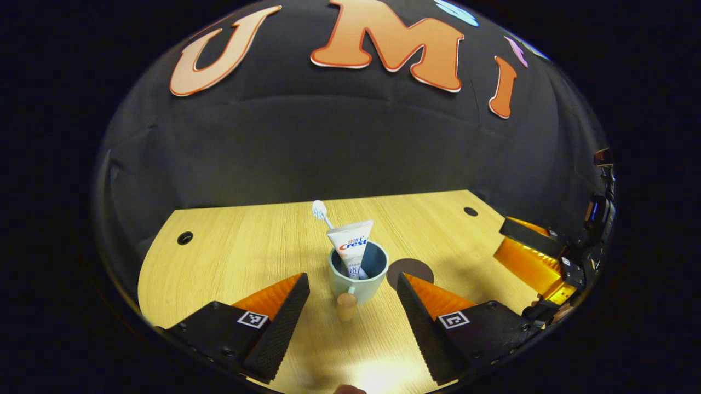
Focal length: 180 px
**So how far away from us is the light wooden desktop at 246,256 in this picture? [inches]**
approx. 12.7 inches

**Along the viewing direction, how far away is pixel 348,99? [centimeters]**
approx. 31.7 centimeters

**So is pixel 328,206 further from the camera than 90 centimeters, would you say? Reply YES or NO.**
NO

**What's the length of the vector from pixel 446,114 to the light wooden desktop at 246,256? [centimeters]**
approx. 62.4 centimeters

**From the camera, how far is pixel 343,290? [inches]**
approx. 8.6 inches

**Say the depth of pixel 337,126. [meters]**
approx. 0.359 meters

